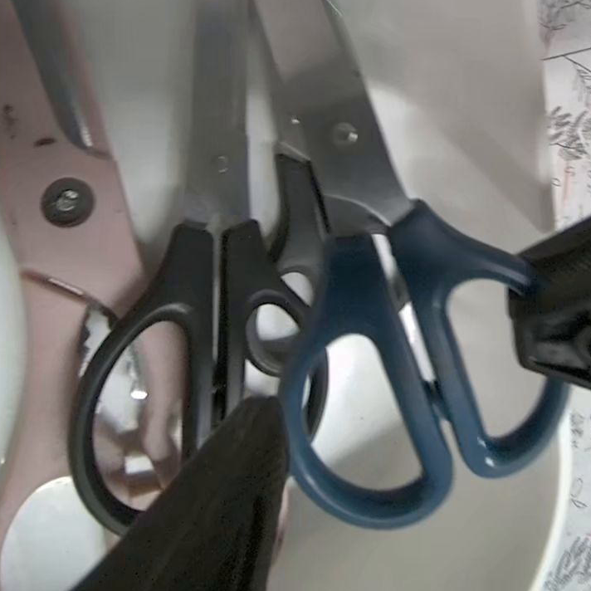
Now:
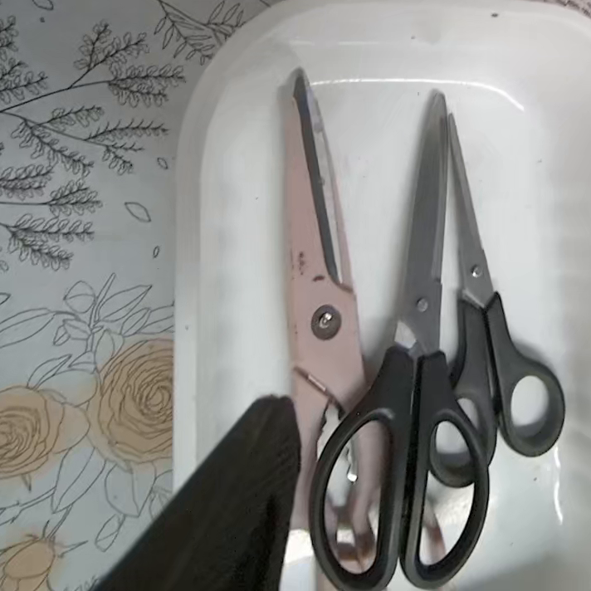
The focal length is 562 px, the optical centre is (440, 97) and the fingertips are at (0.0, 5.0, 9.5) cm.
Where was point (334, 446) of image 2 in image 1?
[103, 361]
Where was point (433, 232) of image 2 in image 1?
[230, 65]
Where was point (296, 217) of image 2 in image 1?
out of view
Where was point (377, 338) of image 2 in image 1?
[159, 215]
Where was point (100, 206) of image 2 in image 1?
out of view
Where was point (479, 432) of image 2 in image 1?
[313, 309]
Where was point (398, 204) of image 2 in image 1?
[176, 30]
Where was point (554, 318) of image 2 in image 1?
[406, 165]
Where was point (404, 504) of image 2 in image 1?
[214, 414]
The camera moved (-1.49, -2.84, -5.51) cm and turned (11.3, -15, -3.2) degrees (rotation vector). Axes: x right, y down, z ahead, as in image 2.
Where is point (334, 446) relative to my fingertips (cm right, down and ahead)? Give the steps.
Same point in image 1: (103, 361)
Lens distortion: small
Corrected for the turn = (103, 361) rotated by (-11.3, 15, 3.2) degrees = (238, 453)
Shift in x = 238 - 334 = -96 px
Pixels from centre = 238 - 440 = -202 px
Depth = (focal length × move right - pixels from centre × move ahead) / shift = (562 × (-1.49) - (-202) × (-5.51)) / (-96) = (-837.38 - 1113.02) / (-96) = -1950.4 / (-96) = 20.3 cm
Right of the camera ≈ -3.9 cm
Down from the camera ≈ 11.8 cm
From the fingertips = (right, down, depth) - fingertips = (-3.9, 11.8, 20.3) - (0.0, 5.0, 9.5) = (-3.9, 6.8, 10.8) cm
Would the fingertips close on that exact spot? no
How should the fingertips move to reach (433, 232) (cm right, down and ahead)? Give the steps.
Same point in image 1: (230, 65)
Lens distortion: small, but non-square pixels can throw off triangulation
Estimated depth ≈ 23.4 cm
Right of the camera ≈ -0.3 cm
Down from the camera ≈ 5.2 cm
From the fingertips = (right, down, depth) - fingertips = (-0.3, 5.2, 23.4) - (0.0, 5.0, 9.5) = (-0.3, 0.2, 13.9) cm
Would the fingertips close on that exact spot? no
